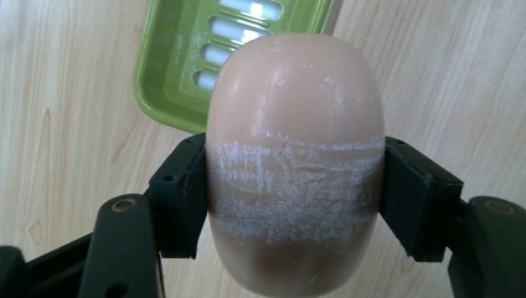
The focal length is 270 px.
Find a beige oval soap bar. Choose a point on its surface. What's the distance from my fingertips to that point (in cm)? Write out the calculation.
Where the fingertips would meet: pixel (287, 153), depth: about 11.2 cm
Beige oval soap bar: pixel (297, 139), depth: about 6.5 cm
Ahead = object depth - fingertip depth = 6.5 - 11.2 = -4.7 cm
Right of the fingertips: about -0.2 cm
Down from the fingertips: about -0.4 cm
Straight-line distance = sqrt(ahead^2 + right^2 + down^2) = sqrt((-4.7)^2 + (-0.2)^2 + (-0.4)^2) = 4.7 cm
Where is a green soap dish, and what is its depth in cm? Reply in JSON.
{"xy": [196, 30], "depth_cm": 16.4}
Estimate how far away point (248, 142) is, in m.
0.066
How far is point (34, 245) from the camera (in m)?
0.219
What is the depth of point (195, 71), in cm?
16.9
